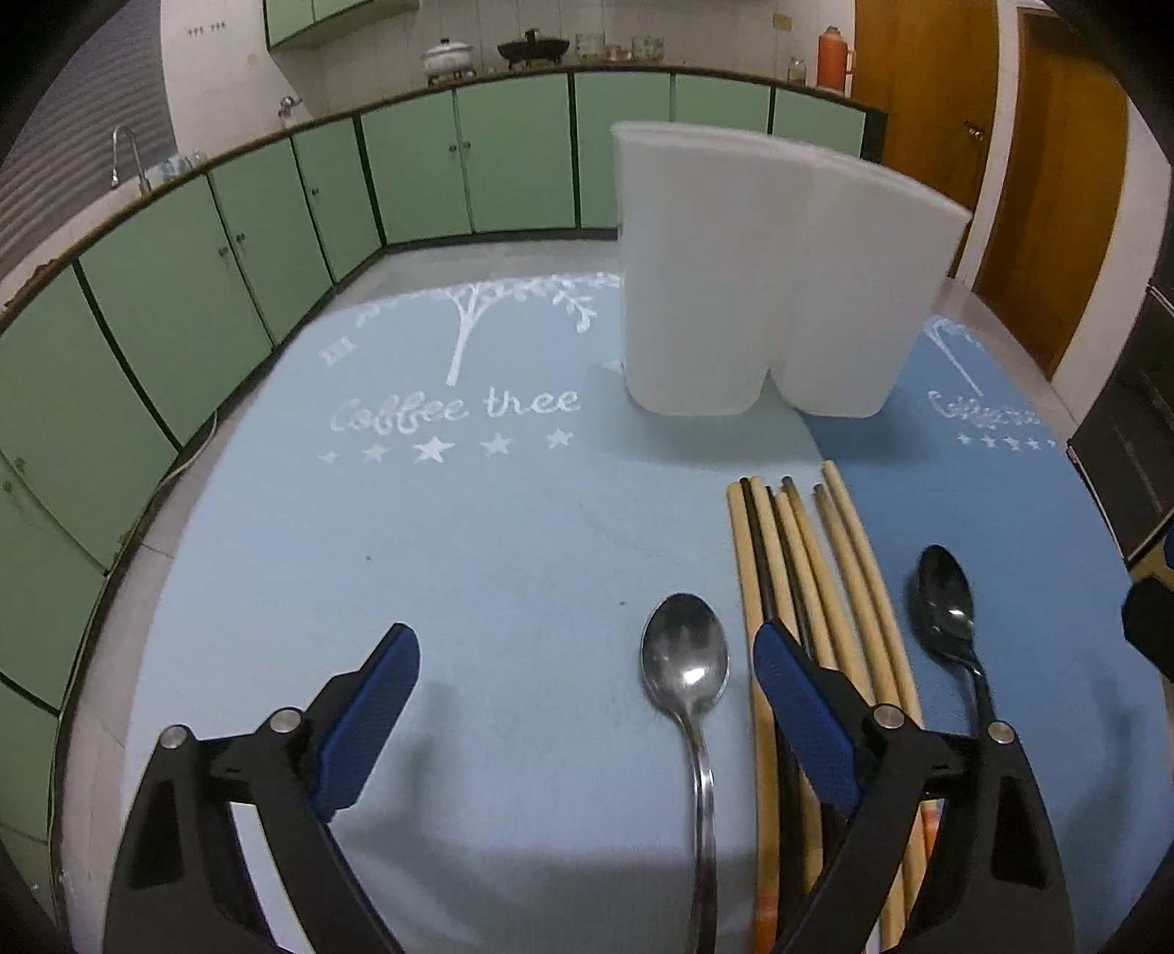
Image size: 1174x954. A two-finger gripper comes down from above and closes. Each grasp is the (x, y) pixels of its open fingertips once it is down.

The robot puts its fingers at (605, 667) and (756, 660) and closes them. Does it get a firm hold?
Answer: Yes

